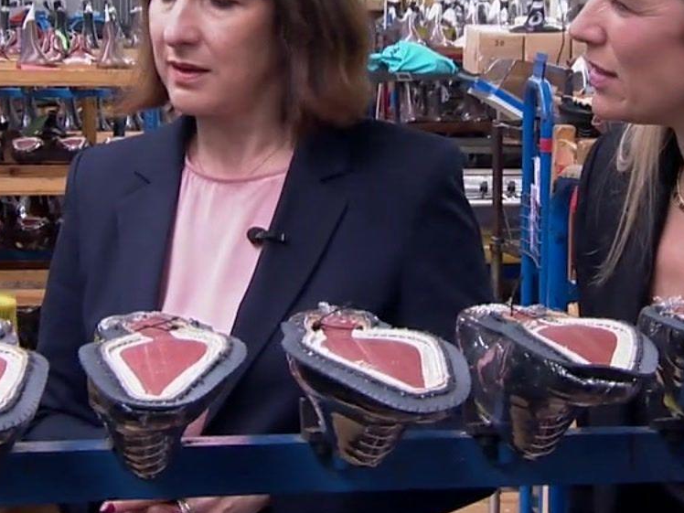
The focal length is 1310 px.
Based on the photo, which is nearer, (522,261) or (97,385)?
(97,385)

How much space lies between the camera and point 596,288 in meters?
1.69

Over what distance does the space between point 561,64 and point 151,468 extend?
4716mm

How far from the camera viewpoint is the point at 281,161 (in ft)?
5.58

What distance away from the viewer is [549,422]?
3.50 ft

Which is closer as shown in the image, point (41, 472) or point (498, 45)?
point (41, 472)

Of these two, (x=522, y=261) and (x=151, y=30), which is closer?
(x=151, y=30)

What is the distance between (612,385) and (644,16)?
652 mm

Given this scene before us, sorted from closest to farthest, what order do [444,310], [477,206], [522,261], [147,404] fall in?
[147,404] → [444,310] → [522,261] → [477,206]

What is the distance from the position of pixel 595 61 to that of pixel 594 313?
0.33 m

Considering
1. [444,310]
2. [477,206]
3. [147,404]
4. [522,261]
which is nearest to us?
[147,404]

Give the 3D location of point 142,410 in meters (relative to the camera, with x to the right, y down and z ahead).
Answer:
(-0.15, 0.11, 0.96)

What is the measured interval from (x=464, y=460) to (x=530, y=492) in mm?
1939

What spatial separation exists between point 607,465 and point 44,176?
405 cm

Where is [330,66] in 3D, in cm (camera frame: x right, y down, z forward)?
(-1, -24, 167)

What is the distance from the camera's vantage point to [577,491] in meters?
1.73

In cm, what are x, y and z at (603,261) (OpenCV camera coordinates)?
(34, 1, 170)

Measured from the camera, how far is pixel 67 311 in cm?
167

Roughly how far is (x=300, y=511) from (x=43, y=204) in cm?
414

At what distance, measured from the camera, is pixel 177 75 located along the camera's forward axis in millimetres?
1613

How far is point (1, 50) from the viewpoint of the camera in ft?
18.5

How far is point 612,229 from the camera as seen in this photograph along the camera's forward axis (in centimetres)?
171

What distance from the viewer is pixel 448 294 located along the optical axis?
1.64 meters
